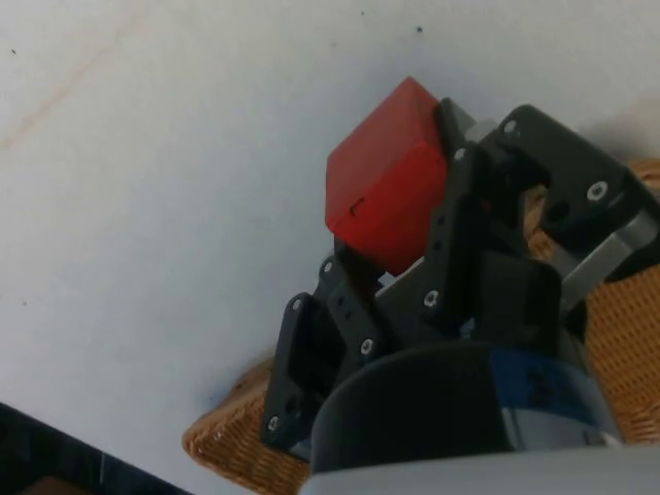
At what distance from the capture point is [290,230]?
0.446 metres

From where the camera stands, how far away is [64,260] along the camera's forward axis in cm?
48.9

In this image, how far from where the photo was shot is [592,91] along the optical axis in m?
0.355

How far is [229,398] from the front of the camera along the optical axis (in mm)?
534

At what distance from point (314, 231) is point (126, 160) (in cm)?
13.4

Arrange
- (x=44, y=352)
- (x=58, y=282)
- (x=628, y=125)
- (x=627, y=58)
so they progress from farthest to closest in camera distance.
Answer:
(x=44, y=352) → (x=58, y=282) → (x=628, y=125) → (x=627, y=58)

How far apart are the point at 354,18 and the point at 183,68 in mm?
104

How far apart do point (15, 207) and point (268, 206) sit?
0.185 meters

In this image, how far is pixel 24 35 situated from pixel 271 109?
0.146 meters

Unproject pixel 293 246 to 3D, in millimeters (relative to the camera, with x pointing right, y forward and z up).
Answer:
(-28, 457, 9)

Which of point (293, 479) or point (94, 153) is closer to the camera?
point (94, 153)

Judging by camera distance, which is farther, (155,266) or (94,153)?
(155,266)

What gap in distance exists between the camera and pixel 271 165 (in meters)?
0.409

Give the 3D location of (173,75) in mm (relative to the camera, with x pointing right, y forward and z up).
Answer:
(-93, 371, 107)

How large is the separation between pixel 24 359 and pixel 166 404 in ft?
0.447

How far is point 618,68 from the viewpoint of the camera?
0.345 meters

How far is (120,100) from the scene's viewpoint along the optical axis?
1.267ft

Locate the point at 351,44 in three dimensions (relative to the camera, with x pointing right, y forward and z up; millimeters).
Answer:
(10, 348, 118)

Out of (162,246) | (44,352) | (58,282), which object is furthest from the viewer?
(44,352)

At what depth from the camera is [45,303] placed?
52.8cm

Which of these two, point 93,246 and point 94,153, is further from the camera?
point 93,246

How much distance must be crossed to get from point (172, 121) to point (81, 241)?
0.458 feet

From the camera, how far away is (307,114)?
0.381 meters
